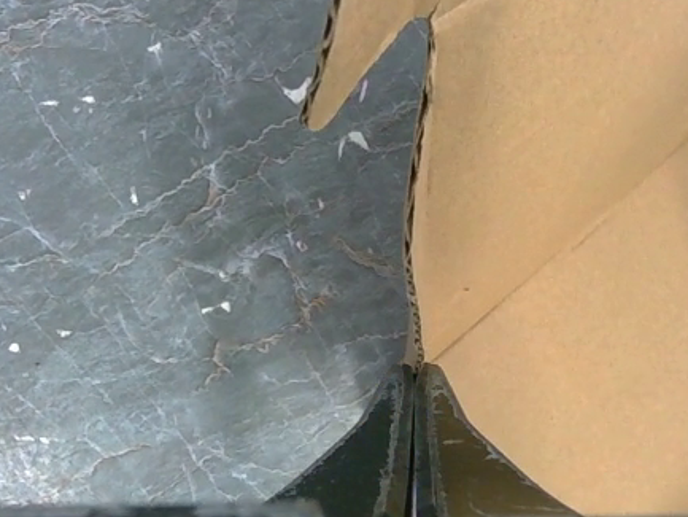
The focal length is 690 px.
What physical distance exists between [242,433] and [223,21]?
5.26 inches

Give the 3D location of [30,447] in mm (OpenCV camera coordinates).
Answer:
(-90, 55, 208)

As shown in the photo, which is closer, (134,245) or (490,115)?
(490,115)

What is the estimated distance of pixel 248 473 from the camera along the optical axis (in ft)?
0.72

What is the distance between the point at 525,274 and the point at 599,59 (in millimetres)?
109

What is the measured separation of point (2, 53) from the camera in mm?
218

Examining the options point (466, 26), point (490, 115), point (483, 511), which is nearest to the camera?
point (483, 511)

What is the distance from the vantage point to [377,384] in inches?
9.19

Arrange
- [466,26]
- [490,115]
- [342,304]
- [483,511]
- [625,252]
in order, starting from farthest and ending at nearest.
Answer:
[625,252], [342,304], [490,115], [466,26], [483,511]

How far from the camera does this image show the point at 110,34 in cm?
22.5

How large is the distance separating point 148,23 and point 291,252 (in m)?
0.08

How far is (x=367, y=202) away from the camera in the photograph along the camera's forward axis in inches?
9.42

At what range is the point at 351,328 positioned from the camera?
0.23m

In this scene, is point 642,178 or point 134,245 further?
point 642,178

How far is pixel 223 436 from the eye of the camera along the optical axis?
0.722ft

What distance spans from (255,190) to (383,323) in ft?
0.20

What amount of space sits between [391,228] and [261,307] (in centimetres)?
5.3

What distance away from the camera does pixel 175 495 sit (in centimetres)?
21.5

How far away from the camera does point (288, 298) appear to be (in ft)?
0.75

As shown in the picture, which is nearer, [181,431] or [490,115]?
[490,115]

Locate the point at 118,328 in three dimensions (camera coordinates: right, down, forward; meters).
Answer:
(-0.068, 0.022, 0.217)

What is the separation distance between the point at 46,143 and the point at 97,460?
0.10 meters

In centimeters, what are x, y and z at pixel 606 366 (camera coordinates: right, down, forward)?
(9.9, 4.1, 24.9)
